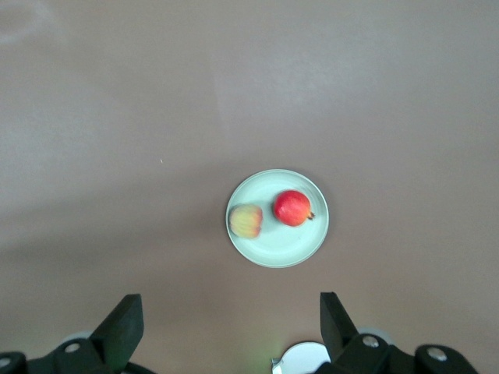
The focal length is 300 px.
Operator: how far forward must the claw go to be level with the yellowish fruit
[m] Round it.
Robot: 0.44 meters.
